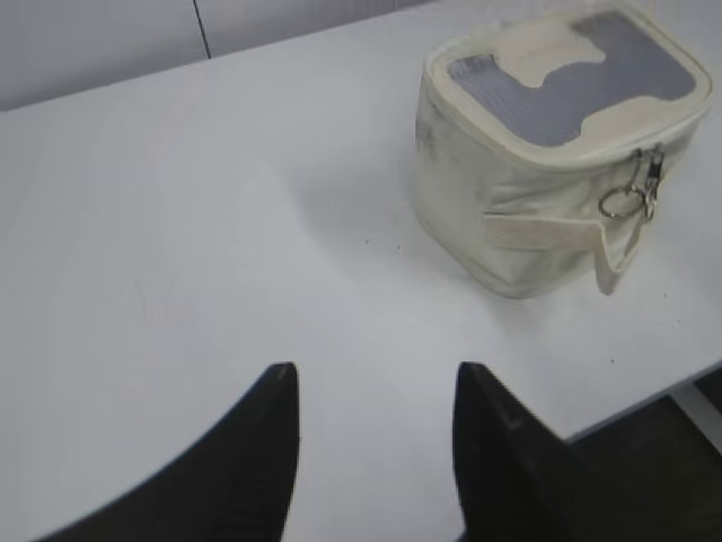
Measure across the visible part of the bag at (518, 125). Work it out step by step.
Physical size ≈ 18.6 cm
Edges: (421, 76), (659, 196)
Size in pixels = sqrt((659 - 421)^2 + (196 - 76)^2) = 267 px
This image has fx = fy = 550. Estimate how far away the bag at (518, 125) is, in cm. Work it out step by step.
Depth = focal length * physical size / size in pixels = 550 * 18.6 / 267 = 38.3 cm
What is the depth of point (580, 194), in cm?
36.6
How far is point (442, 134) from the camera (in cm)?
38.7
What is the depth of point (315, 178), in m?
0.539
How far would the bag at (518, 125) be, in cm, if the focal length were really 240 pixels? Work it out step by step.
Depth = focal length * physical size / size in pixels = 240 * 18.6 / 267 = 16.7 cm
